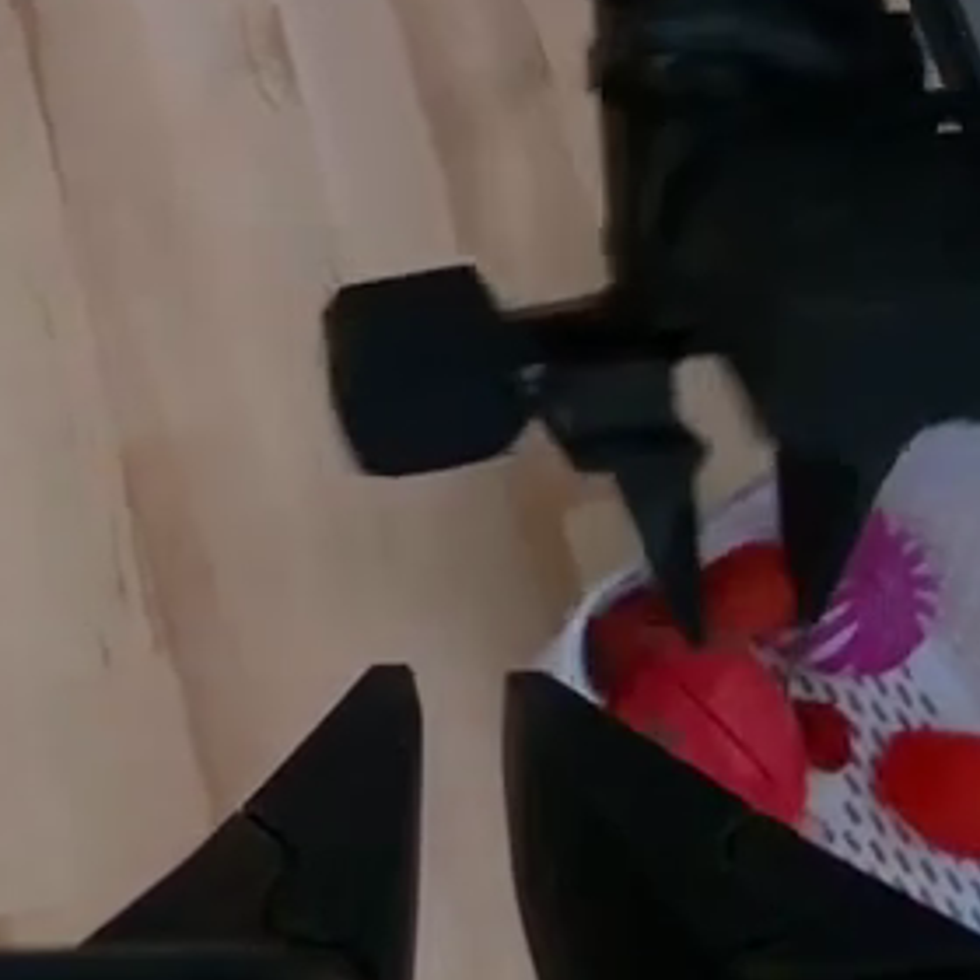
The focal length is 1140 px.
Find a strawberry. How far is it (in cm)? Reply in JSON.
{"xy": [750, 596], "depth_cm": 31.2}
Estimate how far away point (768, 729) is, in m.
0.34
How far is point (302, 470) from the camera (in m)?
0.39
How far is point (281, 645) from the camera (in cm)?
37.5
